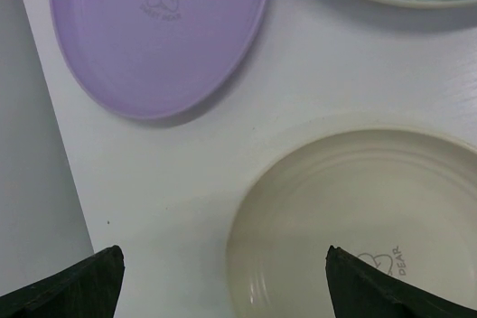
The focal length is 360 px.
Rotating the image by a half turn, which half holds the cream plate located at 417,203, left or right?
left
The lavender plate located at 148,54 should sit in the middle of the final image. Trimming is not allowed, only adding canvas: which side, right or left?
left
